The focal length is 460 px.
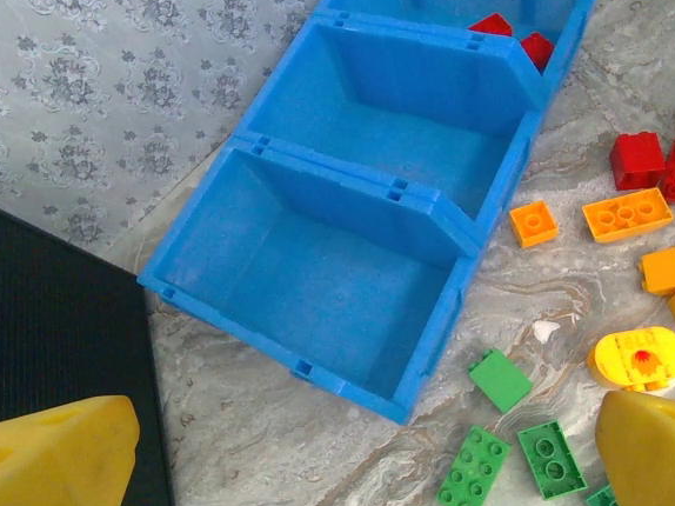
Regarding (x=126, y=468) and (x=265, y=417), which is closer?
(x=126, y=468)

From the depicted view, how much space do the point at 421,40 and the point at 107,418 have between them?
0.402 m

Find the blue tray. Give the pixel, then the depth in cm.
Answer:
(329, 259), 46.8 cm

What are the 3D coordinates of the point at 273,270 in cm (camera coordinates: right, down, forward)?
(-6.6, 1.7, 48.2)

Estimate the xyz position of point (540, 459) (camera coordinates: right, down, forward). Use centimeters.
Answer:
(15.2, 15.4, 33.8)

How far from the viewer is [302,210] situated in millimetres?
479

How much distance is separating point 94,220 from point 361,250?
32.4 cm

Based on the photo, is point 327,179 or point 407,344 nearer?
point 327,179

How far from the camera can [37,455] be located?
0.069 m

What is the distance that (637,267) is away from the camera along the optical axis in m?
0.379

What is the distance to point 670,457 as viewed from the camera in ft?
0.229

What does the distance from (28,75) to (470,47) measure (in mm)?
393

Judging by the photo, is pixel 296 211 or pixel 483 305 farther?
pixel 296 211

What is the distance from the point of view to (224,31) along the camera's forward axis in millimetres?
514

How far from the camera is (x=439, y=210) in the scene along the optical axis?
13.45 inches

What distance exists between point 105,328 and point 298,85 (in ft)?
0.959

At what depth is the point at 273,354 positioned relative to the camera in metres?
0.332

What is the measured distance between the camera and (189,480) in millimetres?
428
